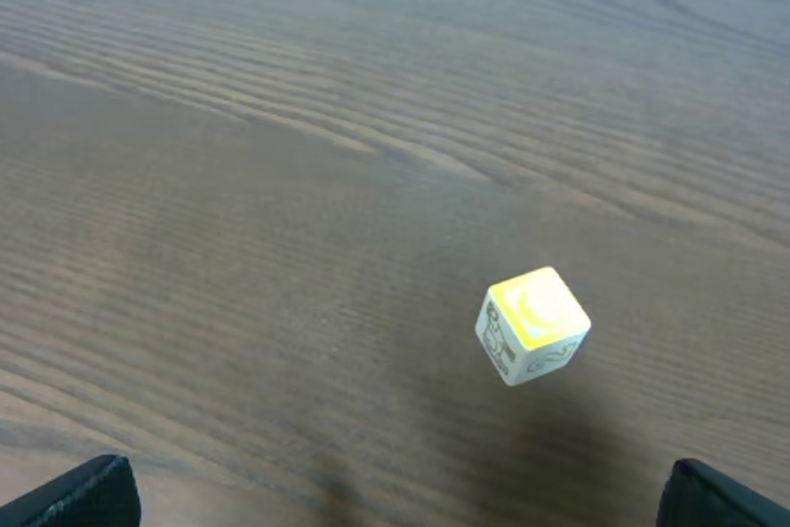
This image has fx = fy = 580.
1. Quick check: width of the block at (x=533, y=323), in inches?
1.5
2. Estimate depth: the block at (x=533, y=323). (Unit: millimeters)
208
